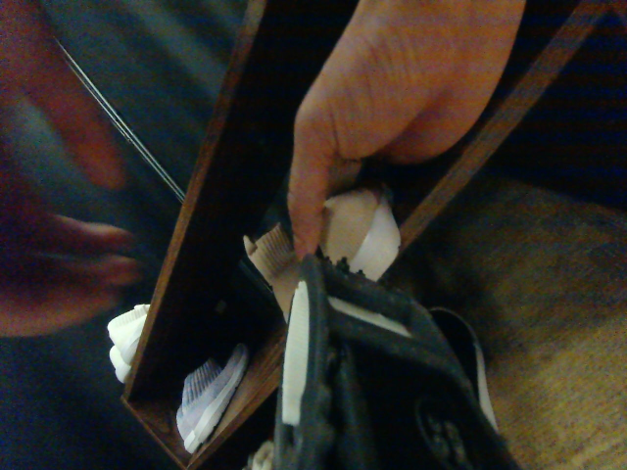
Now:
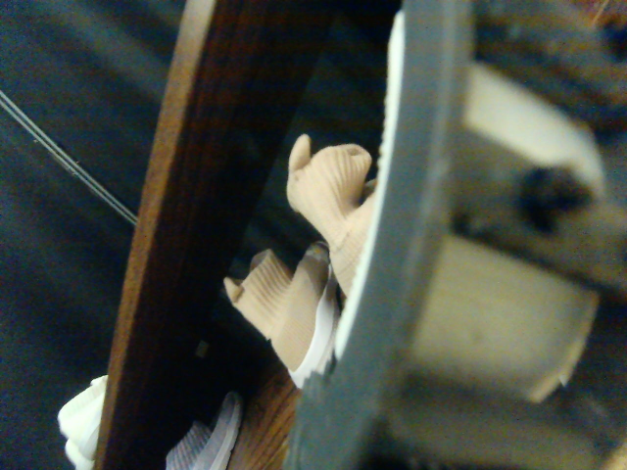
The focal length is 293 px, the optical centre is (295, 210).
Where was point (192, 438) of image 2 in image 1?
[206, 369]
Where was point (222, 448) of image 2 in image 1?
[229, 383]
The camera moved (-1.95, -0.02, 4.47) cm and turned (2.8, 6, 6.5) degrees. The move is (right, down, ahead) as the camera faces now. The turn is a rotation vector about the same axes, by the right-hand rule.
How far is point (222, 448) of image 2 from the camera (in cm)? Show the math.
In image 1: (229, 383)
Lens distortion: small
Without the rotation = (229, 383) rotated by (-2.8, -6, -6.5) degrees = (216, 417)
Parallax in y = 417 - 448 = -31 px
Pixels from centre = 417 - 210 = 207 px
Depth = (focal length × move down - pixels from centre × move ahead) / parallax = (293 × (-0.02) - 207 × 4.47) / (-31) = (-5.86 - 925.29) / (-31) = -931.15 / (-31) = 30.0 cm
